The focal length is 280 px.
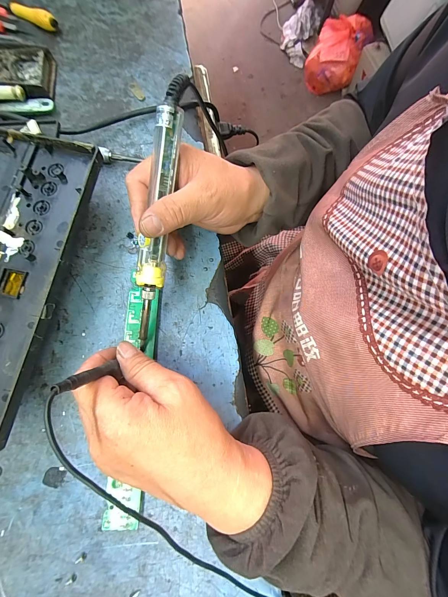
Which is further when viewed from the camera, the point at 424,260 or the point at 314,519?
the point at 314,519

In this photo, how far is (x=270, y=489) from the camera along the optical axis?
20.0cm

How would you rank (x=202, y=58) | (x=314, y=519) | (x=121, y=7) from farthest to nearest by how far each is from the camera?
(x=202, y=58) → (x=121, y=7) → (x=314, y=519)

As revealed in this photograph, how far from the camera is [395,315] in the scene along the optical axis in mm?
202

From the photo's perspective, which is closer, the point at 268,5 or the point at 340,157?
the point at 340,157

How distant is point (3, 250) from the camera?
256 mm

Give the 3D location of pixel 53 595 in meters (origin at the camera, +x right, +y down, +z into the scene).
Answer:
(-0.148, 0.258, 0.242)

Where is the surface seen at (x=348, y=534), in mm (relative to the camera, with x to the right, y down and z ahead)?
(90, 170, 200)

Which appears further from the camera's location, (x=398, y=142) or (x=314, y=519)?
(x=398, y=142)

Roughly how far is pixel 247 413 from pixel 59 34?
560mm

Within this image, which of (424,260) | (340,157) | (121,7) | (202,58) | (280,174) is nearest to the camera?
(424,260)

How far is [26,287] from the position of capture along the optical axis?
248 millimetres

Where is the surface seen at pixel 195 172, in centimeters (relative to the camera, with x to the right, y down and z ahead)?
(-2.4, -10.8, 23.8)

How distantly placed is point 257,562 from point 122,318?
0.758 feet

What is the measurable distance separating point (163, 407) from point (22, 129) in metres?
0.323

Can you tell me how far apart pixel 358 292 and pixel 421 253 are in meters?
0.085

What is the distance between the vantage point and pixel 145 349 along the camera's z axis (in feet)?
0.914

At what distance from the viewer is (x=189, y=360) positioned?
283mm

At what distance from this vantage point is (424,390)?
179 mm

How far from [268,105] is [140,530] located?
164.8 cm

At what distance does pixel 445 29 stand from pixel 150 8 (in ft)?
1.292

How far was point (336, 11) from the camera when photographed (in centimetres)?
132.8

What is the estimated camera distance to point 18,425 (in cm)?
27.4
